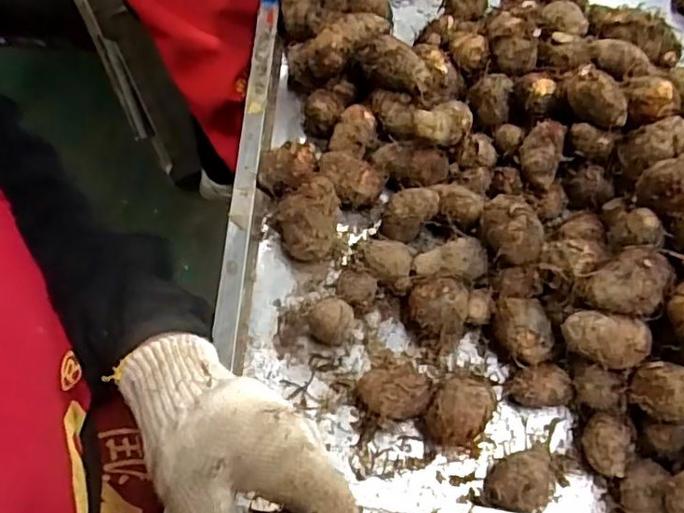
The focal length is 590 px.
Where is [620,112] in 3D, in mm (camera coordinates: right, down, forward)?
(244, -126, 509)

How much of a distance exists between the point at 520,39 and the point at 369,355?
12.81 inches

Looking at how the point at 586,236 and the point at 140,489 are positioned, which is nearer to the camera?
the point at 140,489

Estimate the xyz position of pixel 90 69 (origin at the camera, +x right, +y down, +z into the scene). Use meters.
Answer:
(-0.758, -0.565, 1.804)

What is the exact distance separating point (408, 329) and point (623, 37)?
1.177 ft

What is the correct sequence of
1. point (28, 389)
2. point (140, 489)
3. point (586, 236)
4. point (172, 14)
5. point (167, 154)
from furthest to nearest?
point (167, 154) → point (172, 14) → point (586, 236) → point (140, 489) → point (28, 389)

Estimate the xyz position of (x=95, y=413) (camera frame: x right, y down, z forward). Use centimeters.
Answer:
(-14.8, 9.5, 35.6)

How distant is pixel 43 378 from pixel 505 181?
1.387 feet

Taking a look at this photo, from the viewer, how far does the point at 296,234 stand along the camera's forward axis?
501mm

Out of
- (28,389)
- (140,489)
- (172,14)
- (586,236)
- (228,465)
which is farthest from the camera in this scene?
(172,14)

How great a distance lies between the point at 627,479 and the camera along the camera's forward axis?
42.7 cm

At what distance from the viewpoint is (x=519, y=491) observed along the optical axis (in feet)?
1.372

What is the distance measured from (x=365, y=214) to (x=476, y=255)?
4.92 inches

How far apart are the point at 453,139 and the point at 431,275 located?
128 millimetres

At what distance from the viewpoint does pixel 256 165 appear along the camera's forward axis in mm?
542

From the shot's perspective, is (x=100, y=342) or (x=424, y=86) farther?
(x=424, y=86)

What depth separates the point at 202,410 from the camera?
0.285 m

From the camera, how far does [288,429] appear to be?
27.7 centimetres

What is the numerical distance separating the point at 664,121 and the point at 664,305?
0.554 ft

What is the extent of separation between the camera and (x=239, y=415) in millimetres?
282

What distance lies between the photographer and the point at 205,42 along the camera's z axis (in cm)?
71.3

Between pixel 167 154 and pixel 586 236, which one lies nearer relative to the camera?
pixel 586 236

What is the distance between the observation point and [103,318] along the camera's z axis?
0.310 m
